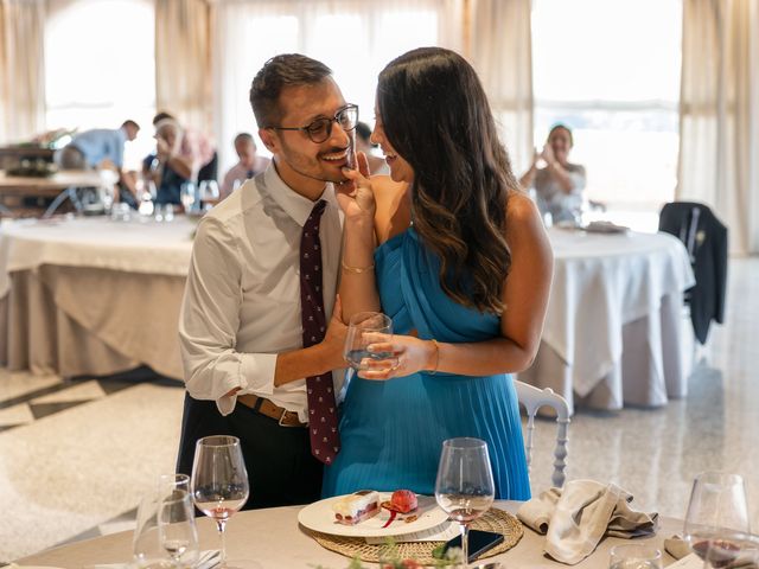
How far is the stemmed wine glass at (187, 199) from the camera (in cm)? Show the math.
Endpoints: (188, 181), (187, 213)
Physical span ≈ 20.0 cm
Span in pixels = √((188 - 187)² + (213 - 181)²) = 32 px
Focal length ≈ 1040 px
Depth = focal length × physical span / span in pixels = 1040 × 20.0 / 32 = 650.0 cm
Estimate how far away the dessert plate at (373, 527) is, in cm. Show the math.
Endpoints: (297, 515), (448, 516)
Physical span ≈ 26.3 cm
Span in pixels = √((448 - 297)² + (516 - 515)²) = 151 px
Depth = focal length × physical span / span in pixels = 1040 × 26.3 / 151 = 181.1 cm
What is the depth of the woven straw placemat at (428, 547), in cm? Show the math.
Endpoints: (325, 548), (522, 526)
Physical span ≈ 33.8 cm
Span in pixels = √((522 - 325)² + (548 - 526)²) = 198 px
Depth = focal length × physical span / span in pixels = 1040 × 33.8 / 198 = 177.5 cm
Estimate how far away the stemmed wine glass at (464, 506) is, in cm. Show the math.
Endpoints: (464, 437), (464, 567)
Physical span ≈ 18.5 cm
Span in pixels = 567 - 437 = 130 px
Depth = focal length × physical span / span in pixels = 1040 × 18.5 / 130 = 148.0 cm
